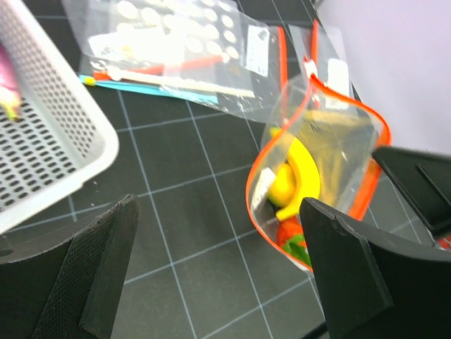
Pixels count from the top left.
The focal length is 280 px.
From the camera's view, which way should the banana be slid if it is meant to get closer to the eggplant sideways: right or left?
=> left
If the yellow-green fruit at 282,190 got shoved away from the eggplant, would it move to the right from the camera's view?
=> yes
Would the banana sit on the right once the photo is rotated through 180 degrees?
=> no
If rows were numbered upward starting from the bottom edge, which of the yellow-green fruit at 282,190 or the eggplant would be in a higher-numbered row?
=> the eggplant
